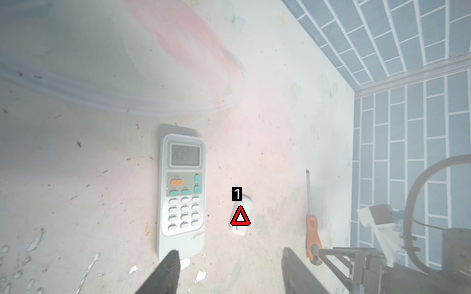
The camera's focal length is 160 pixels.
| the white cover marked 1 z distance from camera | 10.0 inches. |
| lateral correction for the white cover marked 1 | Right. |
